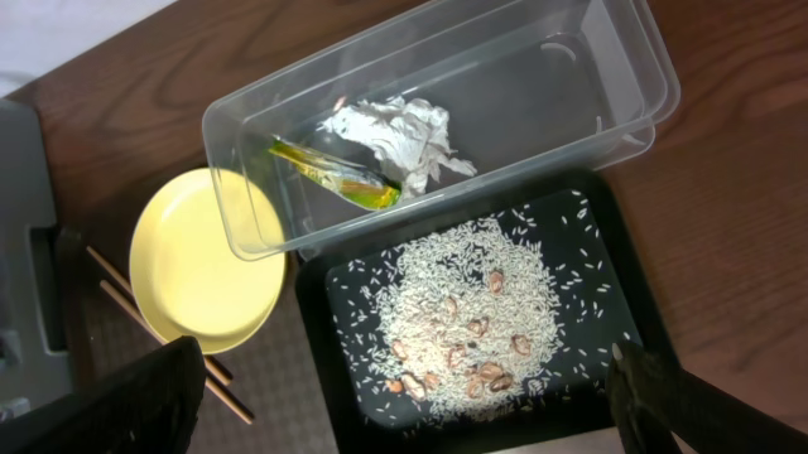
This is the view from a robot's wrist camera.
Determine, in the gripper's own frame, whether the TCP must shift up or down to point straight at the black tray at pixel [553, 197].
down
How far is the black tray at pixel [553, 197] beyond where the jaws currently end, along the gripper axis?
25.5 cm
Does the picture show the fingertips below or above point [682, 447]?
above
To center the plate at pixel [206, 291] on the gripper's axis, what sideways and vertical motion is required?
left 20.5 cm and down 17.0 cm
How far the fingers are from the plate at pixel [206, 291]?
39.1 cm
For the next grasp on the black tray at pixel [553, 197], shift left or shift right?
right
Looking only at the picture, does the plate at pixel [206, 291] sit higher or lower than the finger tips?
higher
